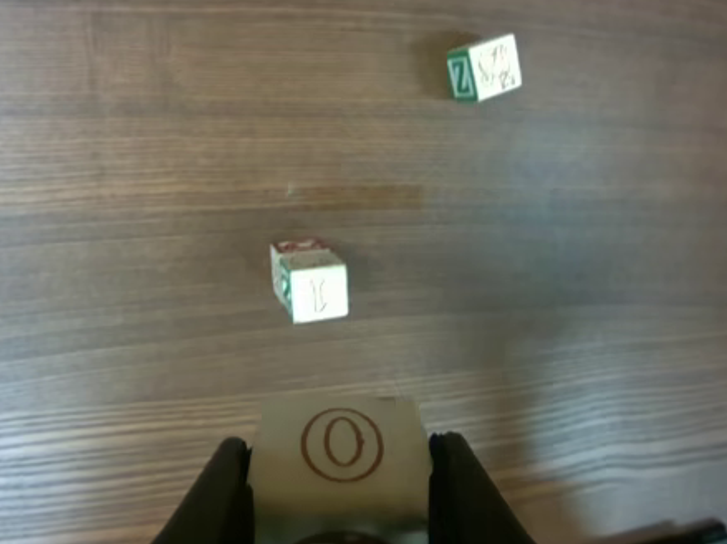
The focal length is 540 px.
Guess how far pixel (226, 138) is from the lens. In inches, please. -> 12 inches
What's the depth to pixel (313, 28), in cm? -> 30 centimetres
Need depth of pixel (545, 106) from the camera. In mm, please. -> 361 millimetres
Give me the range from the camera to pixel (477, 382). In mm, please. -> 407 millimetres
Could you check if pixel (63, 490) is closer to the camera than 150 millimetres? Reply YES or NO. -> NO
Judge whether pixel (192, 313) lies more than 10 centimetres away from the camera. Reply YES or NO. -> YES
